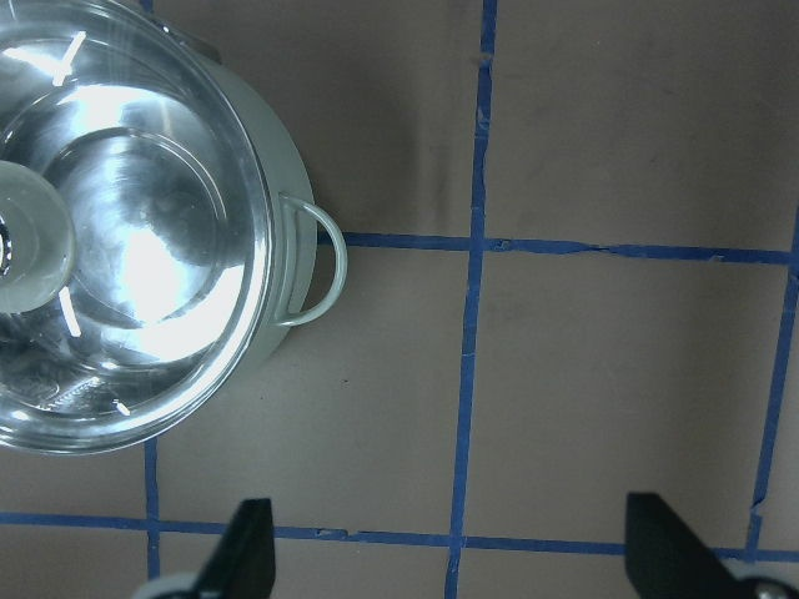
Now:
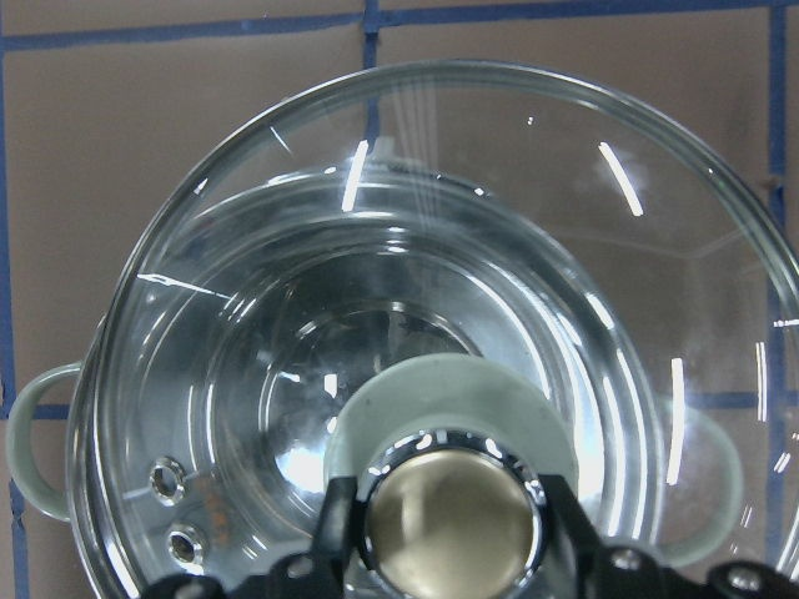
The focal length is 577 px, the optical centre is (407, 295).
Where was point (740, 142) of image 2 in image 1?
[459, 22]
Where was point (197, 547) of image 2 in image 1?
out of view
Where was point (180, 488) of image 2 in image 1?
out of view
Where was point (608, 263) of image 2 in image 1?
[340, 120]
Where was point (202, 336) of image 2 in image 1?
out of view
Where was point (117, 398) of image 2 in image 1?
out of view
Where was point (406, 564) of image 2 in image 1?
out of view
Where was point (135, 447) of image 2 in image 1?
out of view
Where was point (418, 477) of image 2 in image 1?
out of view
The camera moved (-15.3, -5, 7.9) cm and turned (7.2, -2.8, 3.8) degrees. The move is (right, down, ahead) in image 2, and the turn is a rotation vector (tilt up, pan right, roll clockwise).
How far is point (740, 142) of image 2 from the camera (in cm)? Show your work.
Match in image 1: (459, 22)
Lens distortion: small
With the camera's turn undone = (459, 22) rotated by (-7.2, 2.8, -3.8) degrees = (469, 102)
Parallax in x = 469 − 740 = -271 px
Pixels from centre = 469 − 407 = 62 px
Depth = (focal length × move right − pixels from centre × move ahead) ÷ parallax = (577 × (-15.3) − 62 × 7.9) ÷ (-271) = (-8828.1 − 489.8) ÷ (-271) = -9317.9 ÷ (-271) = 34.4 cm
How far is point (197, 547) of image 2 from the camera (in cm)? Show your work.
Match in image 1: out of view, so can't triangulate
Estimated depth ≈ 22.4 cm
